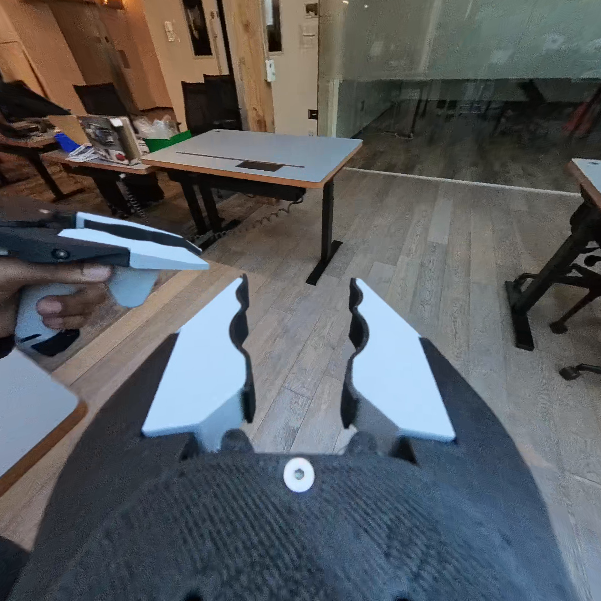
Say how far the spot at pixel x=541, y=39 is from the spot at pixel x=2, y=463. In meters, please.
3.865 meters
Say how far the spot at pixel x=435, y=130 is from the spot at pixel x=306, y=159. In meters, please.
2.314 meters
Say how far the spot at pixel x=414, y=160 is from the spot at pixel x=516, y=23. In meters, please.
1.611 meters
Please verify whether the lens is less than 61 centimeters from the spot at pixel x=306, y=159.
no
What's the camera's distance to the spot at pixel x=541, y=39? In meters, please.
2.096 meters
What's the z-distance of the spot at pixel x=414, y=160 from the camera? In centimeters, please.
368.4 centimeters
